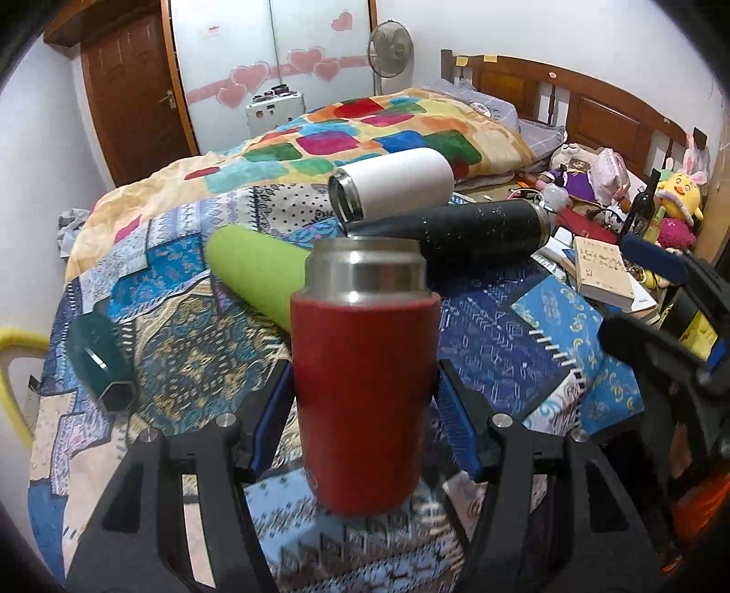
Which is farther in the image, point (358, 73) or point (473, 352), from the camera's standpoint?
point (358, 73)

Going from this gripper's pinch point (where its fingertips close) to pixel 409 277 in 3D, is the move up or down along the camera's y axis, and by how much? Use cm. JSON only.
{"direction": "up", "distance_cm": 4.1}

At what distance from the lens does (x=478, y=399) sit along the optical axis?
0.084 metres

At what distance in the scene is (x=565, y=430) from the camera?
0.155 metres

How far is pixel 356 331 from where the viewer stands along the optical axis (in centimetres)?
8.8

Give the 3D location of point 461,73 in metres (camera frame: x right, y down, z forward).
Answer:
(0.546, -1.257, 1.163)

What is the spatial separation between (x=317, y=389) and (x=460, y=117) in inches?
42.09

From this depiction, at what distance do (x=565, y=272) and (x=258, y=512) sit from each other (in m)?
0.602

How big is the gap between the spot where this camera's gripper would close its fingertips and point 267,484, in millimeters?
104

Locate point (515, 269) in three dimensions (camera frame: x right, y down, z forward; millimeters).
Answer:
(155, -26, 261)

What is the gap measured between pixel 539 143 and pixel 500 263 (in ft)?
3.316

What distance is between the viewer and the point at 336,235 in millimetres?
330

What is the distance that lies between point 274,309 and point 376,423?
0.129 metres

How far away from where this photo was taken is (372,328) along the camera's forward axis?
88 millimetres

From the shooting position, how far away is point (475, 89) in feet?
3.750

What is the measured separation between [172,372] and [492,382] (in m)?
0.268

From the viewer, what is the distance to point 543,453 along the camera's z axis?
59 mm

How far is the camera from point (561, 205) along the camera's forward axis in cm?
54.9

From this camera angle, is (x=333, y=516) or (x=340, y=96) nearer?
(x=333, y=516)

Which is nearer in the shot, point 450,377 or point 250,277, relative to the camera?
point 450,377

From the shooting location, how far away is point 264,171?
0.532 meters

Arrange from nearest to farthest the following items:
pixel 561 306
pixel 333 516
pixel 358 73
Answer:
pixel 333 516 < pixel 561 306 < pixel 358 73

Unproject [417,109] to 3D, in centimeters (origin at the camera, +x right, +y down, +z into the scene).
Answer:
(18.7, -67.8, 86.0)

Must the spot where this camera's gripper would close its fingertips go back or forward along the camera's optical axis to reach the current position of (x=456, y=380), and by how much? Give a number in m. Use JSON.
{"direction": "back", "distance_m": 0.033}

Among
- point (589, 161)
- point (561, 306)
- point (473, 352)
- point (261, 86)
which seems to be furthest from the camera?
point (261, 86)

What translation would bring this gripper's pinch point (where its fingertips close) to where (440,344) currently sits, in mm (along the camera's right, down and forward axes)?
(57, 3, 76)

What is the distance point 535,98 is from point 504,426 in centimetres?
148.4
